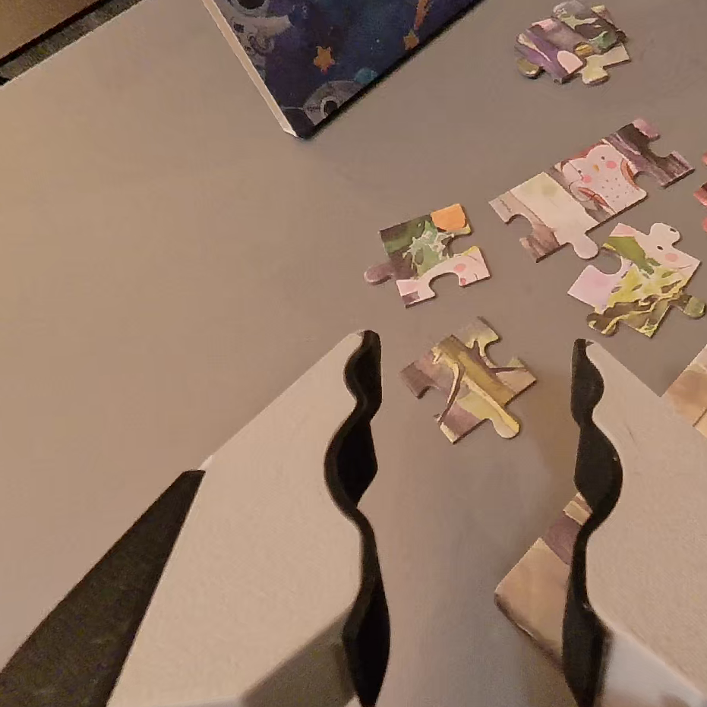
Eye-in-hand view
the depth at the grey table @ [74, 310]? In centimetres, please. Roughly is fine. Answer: 26 cm.
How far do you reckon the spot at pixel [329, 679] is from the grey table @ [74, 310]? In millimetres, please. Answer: 217 mm.
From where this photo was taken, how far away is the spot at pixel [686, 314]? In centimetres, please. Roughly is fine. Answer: 18 cm.
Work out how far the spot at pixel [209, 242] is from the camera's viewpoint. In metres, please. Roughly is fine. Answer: 0.25 m.
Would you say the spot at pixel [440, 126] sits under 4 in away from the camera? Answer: No.
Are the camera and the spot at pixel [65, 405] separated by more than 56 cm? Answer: No.
